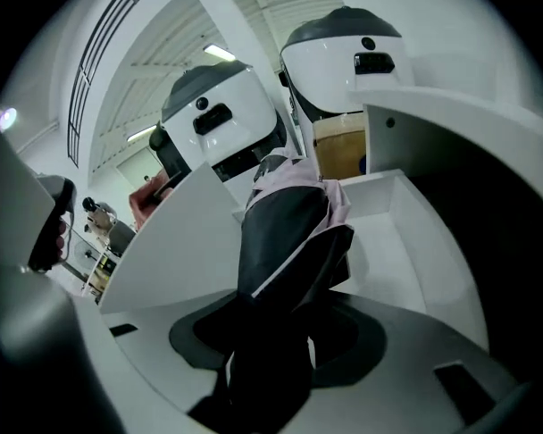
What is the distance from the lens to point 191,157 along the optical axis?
22.59 inches

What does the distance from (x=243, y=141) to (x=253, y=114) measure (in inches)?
4.91

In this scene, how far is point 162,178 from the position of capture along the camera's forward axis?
115.0 centimetres

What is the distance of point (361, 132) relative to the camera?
0.236 meters

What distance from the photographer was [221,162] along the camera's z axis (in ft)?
1.973

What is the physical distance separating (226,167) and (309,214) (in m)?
0.641

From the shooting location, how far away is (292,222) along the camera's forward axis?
79 mm

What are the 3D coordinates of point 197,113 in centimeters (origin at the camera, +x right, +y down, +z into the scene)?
(-30.8, -43.2, 44.9)

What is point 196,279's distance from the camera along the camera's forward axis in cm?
16.7

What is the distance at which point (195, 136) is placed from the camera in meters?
0.510

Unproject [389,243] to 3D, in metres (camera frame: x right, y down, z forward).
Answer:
(0.191, 0.041, 0.173)

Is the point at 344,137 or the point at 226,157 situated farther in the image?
the point at 226,157

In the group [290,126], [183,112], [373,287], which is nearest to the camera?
[373,287]

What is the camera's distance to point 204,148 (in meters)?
0.552

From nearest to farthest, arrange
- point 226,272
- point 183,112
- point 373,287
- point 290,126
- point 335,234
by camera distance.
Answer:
point 335,234 < point 373,287 < point 226,272 < point 183,112 < point 290,126

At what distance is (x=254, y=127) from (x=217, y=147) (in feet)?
0.616

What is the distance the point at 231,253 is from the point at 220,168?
521 millimetres

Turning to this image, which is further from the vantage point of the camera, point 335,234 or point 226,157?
point 226,157

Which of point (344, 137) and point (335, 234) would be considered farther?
point (344, 137)

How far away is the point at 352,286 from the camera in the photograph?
165 millimetres

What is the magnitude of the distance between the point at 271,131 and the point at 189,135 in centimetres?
37.3

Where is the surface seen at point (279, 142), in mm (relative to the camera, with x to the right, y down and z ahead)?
(35, -358, 602)

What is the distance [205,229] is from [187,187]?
0.069m
